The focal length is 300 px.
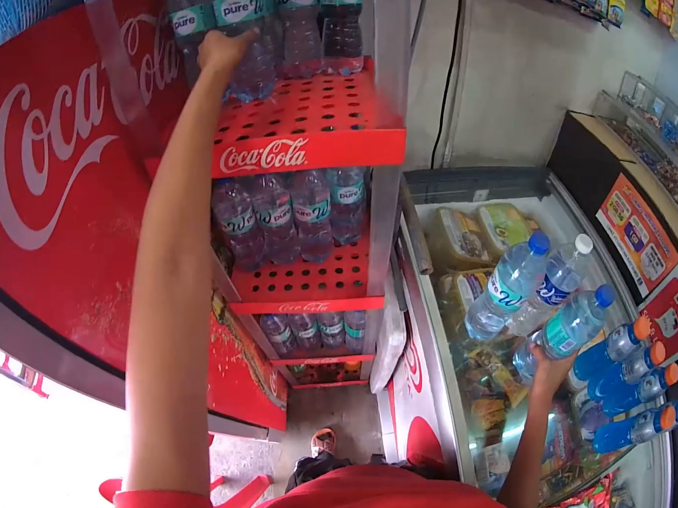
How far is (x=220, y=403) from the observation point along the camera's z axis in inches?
22.75

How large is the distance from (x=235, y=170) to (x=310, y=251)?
1.321ft

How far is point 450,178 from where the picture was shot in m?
0.904

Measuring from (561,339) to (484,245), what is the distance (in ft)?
1.639

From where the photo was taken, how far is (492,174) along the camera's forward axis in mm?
880

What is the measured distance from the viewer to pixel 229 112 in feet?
1.412

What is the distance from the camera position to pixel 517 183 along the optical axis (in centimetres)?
88.7

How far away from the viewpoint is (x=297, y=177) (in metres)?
0.552

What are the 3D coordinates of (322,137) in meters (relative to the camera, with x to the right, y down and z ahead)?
(-0.020, -0.147, 0.359)

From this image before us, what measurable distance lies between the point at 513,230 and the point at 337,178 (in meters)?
0.620

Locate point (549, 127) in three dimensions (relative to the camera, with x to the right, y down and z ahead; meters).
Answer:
(0.704, -0.411, 0.753)

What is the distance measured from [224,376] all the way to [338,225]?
0.448 meters

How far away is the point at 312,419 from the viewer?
1.232 meters

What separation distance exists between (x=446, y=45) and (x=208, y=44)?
0.520m

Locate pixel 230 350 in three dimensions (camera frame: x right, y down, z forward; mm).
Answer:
(-263, 239, 677)

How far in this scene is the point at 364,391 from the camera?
50.06 inches

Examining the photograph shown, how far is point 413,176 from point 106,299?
2.901ft

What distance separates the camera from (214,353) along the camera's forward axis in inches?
22.97
